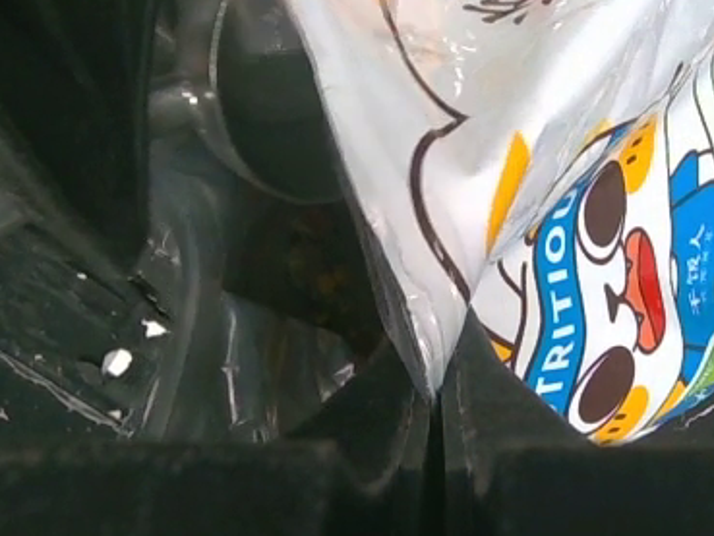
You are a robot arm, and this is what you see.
Is the surface at (579, 22) further away from the camera than the surface at (132, 16)? Reply YES or NO.
Answer:
NO.
Is the surface at (132, 254) further away from the camera than the surface at (229, 422)? Reply YES or NO.
Answer:
NO.
Is the surface at (306, 453) further away from the camera than the surface at (169, 202)? Reply YES or NO.
Answer:
NO.
Where along the depth axis is the surface at (277, 254), counting from the camera? Answer in centimetres.
Answer:
Approximately 42.1 cm.
